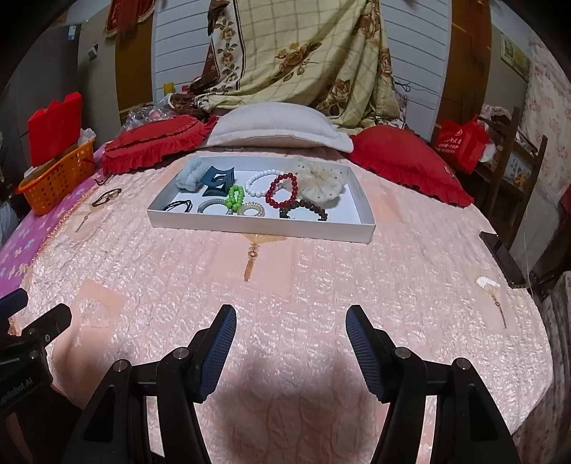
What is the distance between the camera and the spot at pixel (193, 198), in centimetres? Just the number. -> 35.5
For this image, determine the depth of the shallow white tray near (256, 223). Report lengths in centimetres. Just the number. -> 29.0
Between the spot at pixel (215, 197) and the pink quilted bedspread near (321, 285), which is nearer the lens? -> pink quilted bedspread near (321, 285)
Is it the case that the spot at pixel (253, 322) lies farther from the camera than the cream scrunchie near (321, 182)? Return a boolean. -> False
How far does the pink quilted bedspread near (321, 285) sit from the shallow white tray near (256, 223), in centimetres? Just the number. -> 12.0
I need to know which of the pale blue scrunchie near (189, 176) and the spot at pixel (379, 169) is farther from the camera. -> spot at pixel (379, 169)
